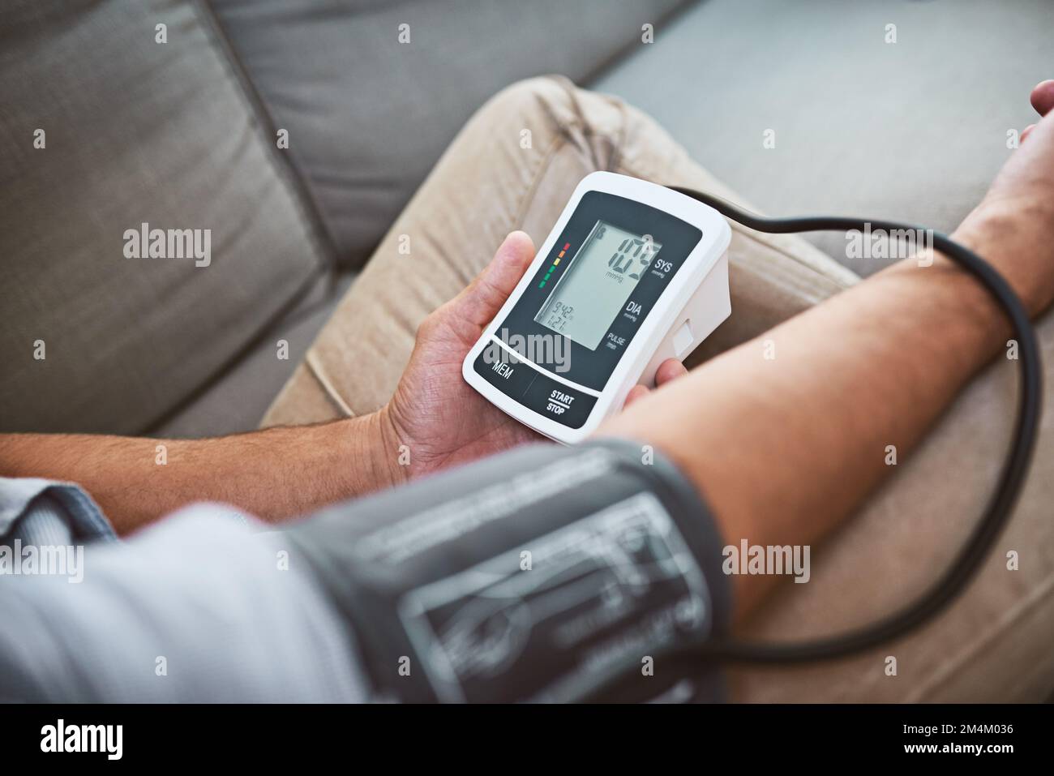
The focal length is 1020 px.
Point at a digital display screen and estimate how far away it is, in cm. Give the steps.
Position in the image: (597, 284)
Edges: (559, 333), (635, 234)
Apparent span = sqrt((635 - 559)**2 + (333 - 234)**2) = 125 px
True span ~ 5.8 cm
Distance = focal length * true span / apparent span = 1020 * 5.8 / 125 = 47.3 cm
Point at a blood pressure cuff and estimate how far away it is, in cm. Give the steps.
Position in the image: (530, 579)
Edges: (322, 579), (726, 579)
Apparent span = 726 - 322 = 404 px
True span ~ 12.4 cm
Distance = focal length * true span / apparent span = 1020 * 12.4 / 404 = 31.3 cm
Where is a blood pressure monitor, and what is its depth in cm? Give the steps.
Position in the image: (603, 305)
Edges: (504, 410), (700, 203)
Apparent span = sqrt((700 - 504)**2 + (410 - 203)**2) = 285 px
True span ~ 13.3 cm
Distance = focal length * true span / apparent span = 1020 * 13.3 / 285 = 47.6 cm
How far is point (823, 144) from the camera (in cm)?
59.1
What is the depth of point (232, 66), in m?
0.66
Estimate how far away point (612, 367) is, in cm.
46.1
